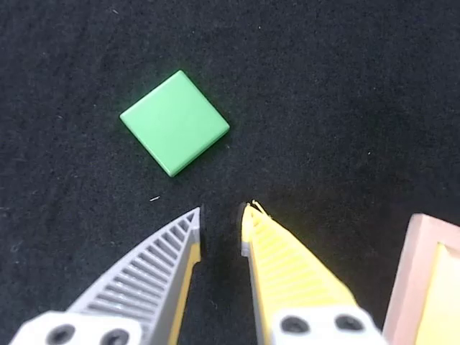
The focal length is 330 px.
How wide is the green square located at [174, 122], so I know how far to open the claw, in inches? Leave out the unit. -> 1.3
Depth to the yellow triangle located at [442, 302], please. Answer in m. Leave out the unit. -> 0.140
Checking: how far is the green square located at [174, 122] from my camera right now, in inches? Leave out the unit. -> 5.5
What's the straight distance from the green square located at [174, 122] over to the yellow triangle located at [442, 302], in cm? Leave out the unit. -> 13.9
